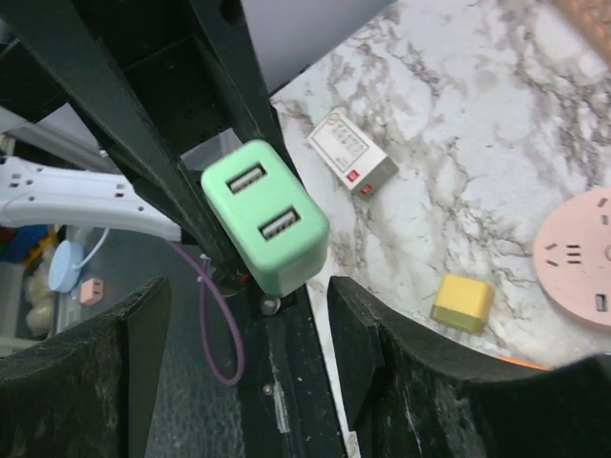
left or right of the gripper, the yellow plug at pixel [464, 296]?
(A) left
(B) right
B
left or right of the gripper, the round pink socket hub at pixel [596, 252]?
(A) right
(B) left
A
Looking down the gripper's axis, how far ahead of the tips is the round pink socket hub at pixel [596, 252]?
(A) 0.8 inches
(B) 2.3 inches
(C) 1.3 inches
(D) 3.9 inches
D
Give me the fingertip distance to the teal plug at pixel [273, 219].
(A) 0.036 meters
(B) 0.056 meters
A
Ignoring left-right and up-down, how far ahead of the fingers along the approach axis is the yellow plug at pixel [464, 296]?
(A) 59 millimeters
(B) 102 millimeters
B
